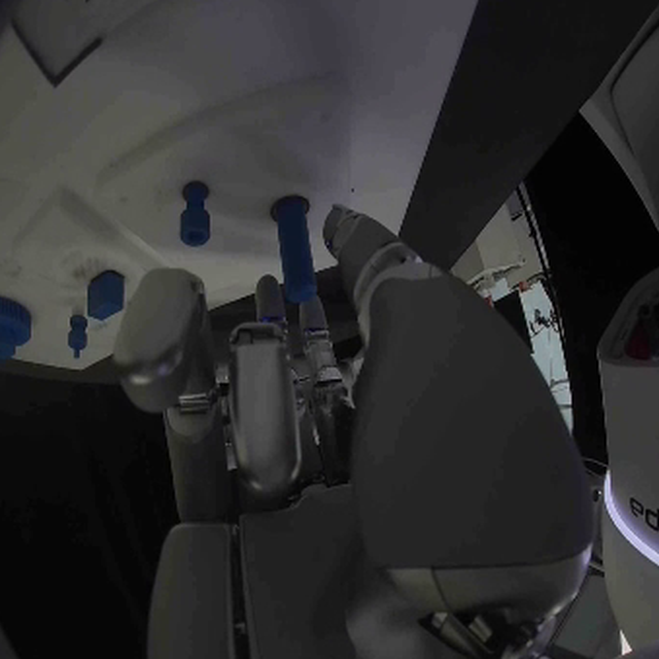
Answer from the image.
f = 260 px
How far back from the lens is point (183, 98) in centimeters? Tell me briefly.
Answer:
Seen from the camera, point (183, 98) lies at a depth of 7.1 centimetres.
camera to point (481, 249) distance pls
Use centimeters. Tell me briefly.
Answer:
The camera is separated from point (481, 249) by 136.6 centimetres.
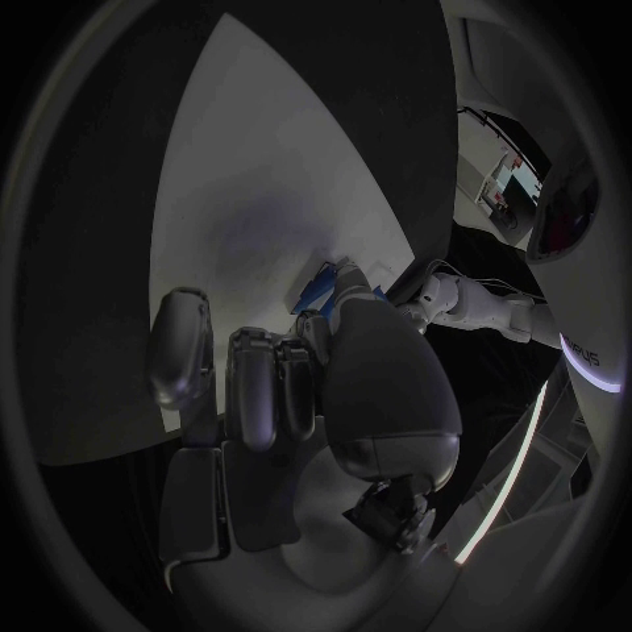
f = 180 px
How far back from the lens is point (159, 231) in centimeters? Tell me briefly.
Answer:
Seen from the camera, point (159, 231) lies at a depth of 6.4 centimetres.
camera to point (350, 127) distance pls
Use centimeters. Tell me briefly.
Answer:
The camera is separated from point (350, 127) by 8.4 centimetres.
